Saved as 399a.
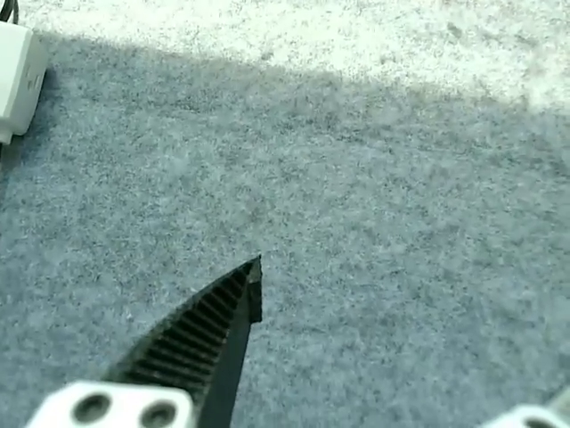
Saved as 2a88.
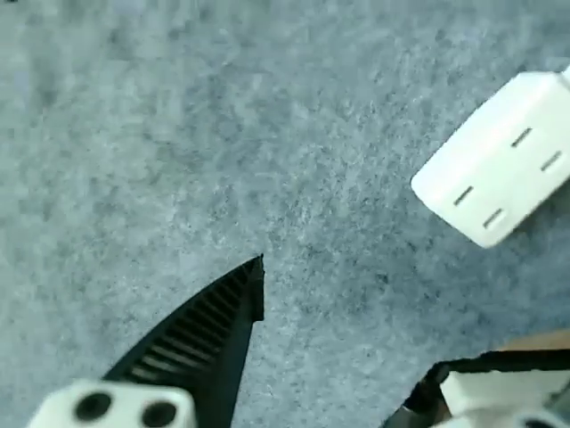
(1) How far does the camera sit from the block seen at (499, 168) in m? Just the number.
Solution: 0.114
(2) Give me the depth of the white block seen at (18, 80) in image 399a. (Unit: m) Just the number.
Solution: 0.187
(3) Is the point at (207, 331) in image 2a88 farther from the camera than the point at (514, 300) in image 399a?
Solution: no
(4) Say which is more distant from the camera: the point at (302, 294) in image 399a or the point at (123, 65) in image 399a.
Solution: point at (123, 65) in image 399a
